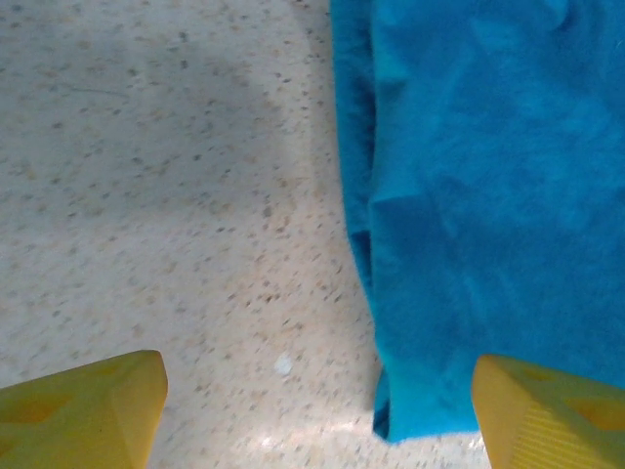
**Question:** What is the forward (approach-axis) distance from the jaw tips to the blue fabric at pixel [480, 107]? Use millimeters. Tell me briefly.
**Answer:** Roughly 91 millimeters.

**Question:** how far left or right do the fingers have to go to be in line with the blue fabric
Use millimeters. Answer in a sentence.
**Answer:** I'd say 64 millimeters right.

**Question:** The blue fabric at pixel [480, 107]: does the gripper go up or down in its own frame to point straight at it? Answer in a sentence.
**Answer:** You'd move up.

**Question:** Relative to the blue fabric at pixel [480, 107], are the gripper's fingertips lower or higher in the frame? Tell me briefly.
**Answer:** The gripper's fingertips are lower in the frame.

